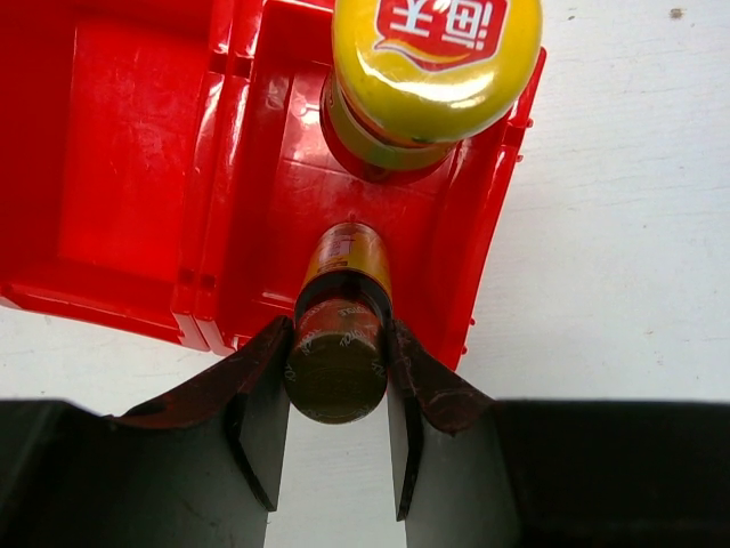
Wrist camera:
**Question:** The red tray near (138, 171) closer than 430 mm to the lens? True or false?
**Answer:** true

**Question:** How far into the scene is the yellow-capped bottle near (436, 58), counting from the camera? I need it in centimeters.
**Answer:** 6.8 cm

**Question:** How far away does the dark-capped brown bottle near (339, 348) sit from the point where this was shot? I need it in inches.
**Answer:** 4.6 in

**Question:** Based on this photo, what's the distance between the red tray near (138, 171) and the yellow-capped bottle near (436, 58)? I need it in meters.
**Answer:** 0.238 m

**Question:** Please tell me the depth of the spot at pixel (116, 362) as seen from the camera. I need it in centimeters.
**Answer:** 28.9 cm

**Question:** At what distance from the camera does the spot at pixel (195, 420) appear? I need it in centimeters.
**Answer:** 6.5 cm

